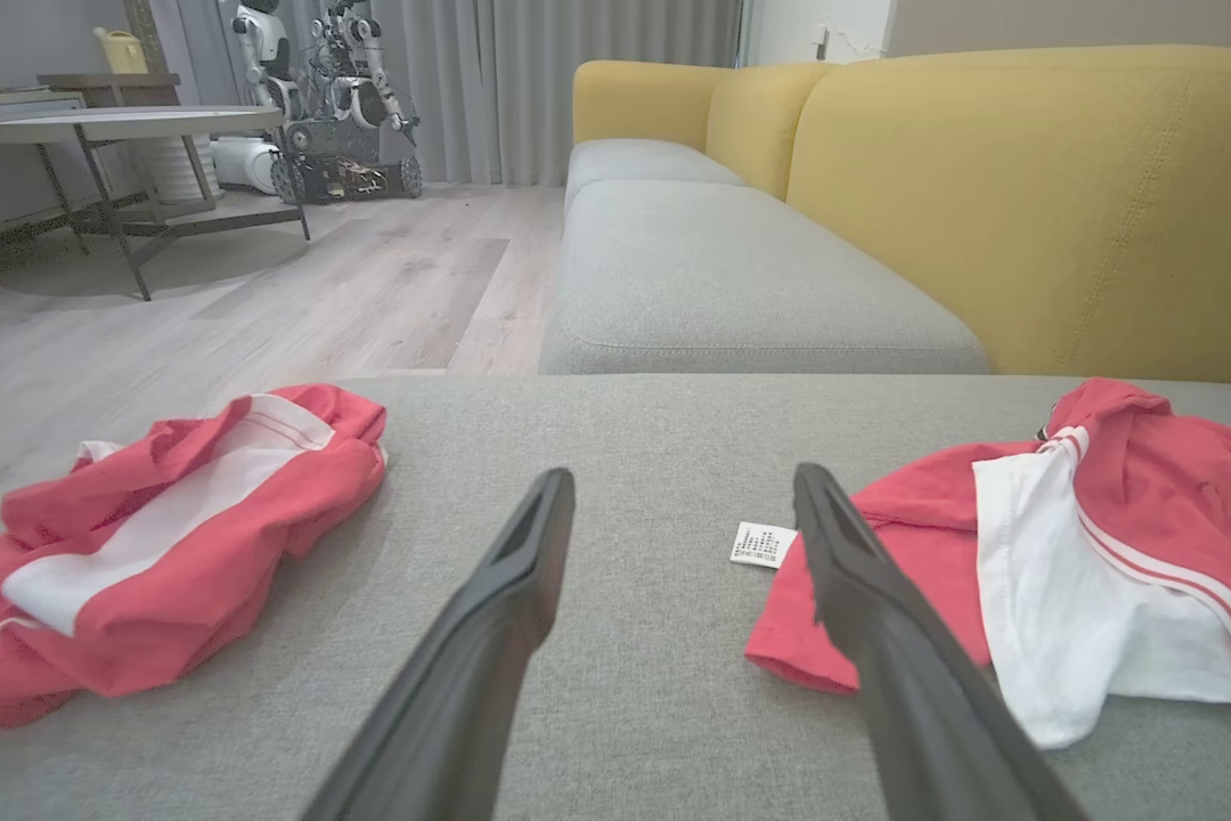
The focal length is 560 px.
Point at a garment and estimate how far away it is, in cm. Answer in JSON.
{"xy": [115, 585], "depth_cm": 19.2}
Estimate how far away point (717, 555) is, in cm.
28.2
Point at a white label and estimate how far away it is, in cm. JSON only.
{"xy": [764, 539], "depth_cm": 28.7}
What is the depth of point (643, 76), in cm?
252.5
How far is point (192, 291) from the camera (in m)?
1.581
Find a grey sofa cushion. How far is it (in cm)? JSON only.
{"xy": [712, 286], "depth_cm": 71.7}
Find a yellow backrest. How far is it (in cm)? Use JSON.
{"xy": [1093, 189], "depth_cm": 60.2}
